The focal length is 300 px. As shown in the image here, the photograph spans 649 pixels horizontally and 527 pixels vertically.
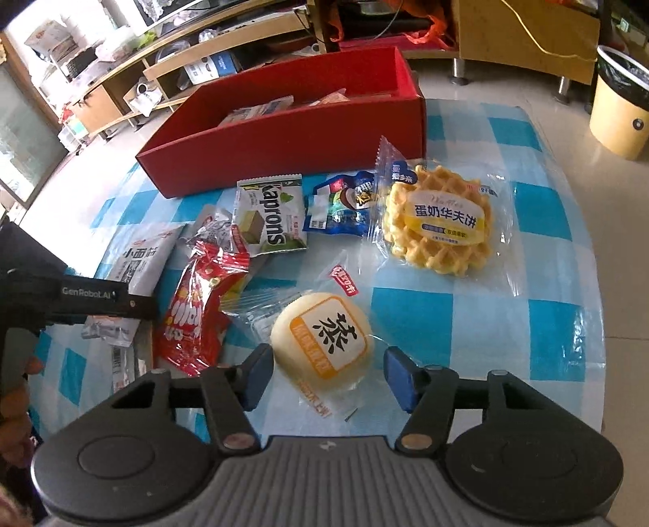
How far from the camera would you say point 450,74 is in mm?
762

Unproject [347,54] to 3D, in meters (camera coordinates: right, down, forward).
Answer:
(0.026, -0.288, 0.303)

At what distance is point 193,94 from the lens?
1.083 ft

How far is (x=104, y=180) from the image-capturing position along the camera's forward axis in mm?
1065

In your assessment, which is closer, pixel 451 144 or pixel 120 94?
pixel 451 144

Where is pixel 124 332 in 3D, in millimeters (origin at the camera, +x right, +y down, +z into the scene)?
(-155, 38, 192)

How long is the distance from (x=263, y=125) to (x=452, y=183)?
0.157 meters

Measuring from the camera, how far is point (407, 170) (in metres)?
0.188

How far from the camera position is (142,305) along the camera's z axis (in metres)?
0.189

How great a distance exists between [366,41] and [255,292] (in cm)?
85.9

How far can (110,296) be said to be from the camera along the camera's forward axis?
0.159 meters

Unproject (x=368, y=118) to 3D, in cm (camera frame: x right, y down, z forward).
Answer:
(3.2, -12.9, 21.3)

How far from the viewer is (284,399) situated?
183 mm

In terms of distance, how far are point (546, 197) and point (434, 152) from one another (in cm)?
11.4

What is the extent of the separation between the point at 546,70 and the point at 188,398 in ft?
3.339

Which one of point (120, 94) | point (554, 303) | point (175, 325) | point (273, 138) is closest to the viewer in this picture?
point (554, 303)

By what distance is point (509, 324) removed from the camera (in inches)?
6.76

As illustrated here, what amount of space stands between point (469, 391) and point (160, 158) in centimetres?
31.8

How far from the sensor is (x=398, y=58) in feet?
0.886

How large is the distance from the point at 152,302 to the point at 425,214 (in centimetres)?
20.3

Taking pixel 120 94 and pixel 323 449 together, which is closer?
pixel 323 449

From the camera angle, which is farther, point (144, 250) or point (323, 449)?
point (144, 250)

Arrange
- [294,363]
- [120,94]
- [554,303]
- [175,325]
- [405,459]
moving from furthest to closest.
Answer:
[120,94] → [175,325] → [554,303] → [294,363] → [405,459]
